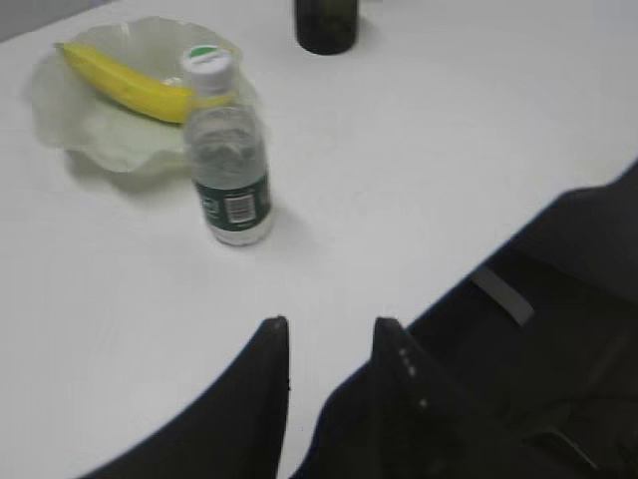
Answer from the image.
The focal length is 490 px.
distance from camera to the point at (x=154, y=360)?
~367 mm
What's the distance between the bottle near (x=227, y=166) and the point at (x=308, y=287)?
~124 mm
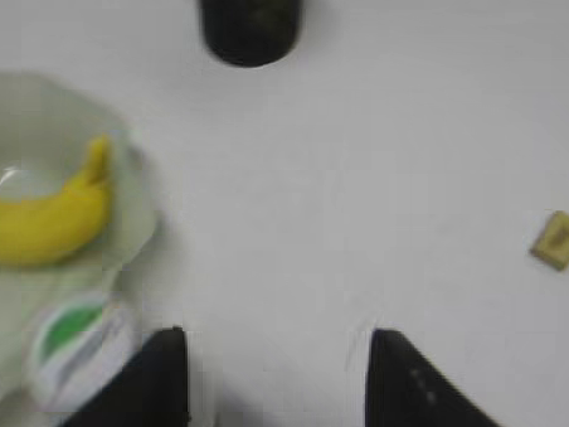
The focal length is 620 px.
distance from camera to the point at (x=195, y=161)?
~419 mm
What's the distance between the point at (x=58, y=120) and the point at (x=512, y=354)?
~306 mm
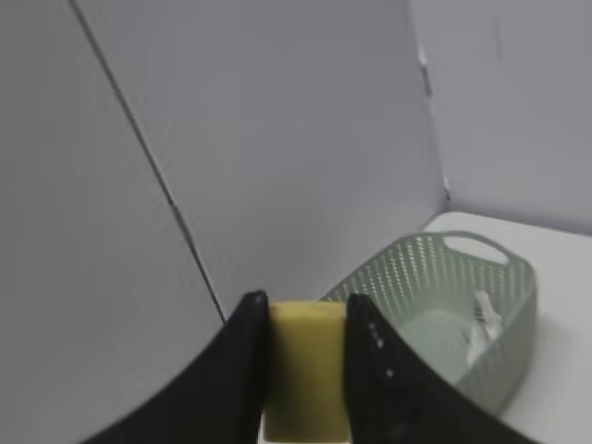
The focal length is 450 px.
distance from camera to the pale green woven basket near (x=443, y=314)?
~505 mm
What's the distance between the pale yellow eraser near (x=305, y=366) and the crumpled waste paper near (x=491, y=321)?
~397 mm
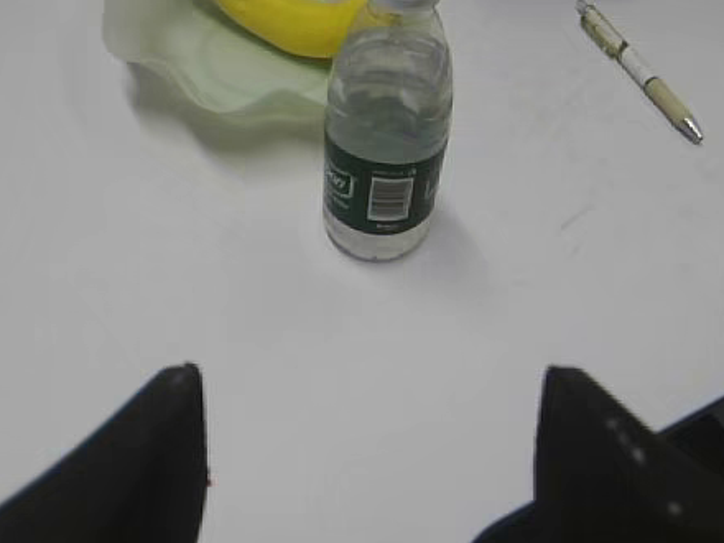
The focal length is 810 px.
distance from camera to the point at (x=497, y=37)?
~560 mm
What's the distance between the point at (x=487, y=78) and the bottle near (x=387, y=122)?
~200 mm
